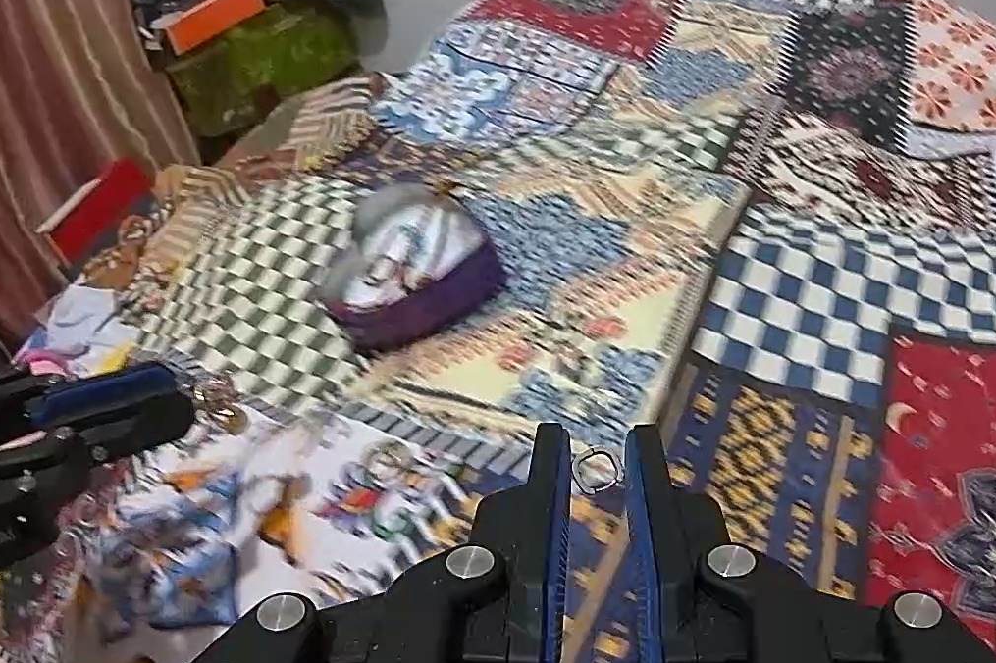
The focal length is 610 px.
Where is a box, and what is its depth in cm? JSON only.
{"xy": [420, 275], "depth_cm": 32.3}
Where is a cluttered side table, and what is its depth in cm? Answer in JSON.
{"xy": [242, 38], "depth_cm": 133.6}
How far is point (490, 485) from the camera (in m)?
0.210
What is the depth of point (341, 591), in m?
0.176
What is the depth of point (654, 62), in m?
0.635
